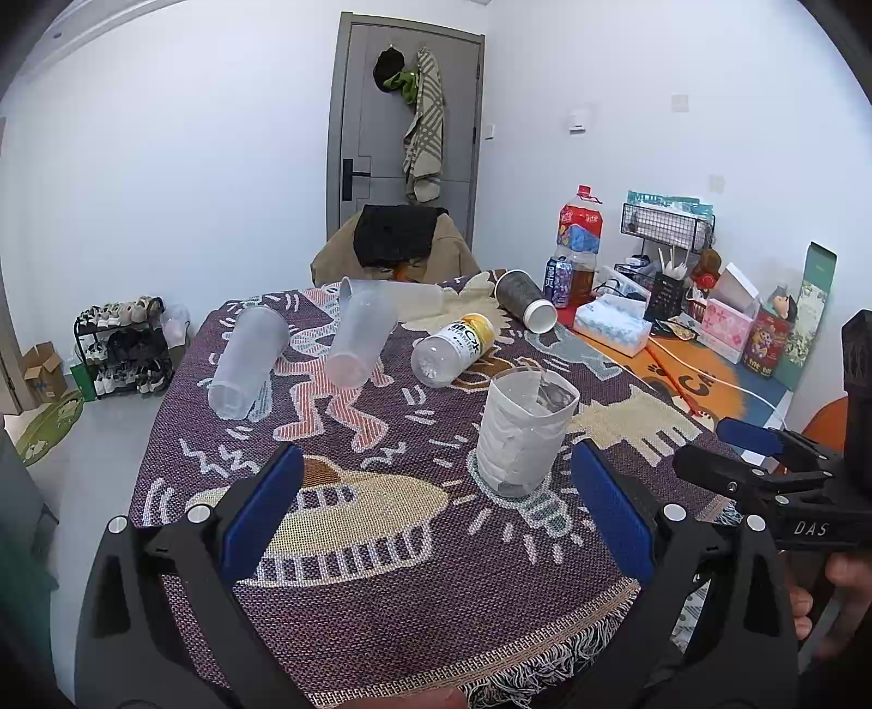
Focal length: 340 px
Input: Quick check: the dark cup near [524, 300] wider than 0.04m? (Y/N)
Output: Y
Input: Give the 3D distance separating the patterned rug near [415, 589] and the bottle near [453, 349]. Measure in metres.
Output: 0.275m
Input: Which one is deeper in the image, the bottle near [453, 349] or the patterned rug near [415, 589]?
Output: the bottle
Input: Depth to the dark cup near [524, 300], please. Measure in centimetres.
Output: 59.5cm
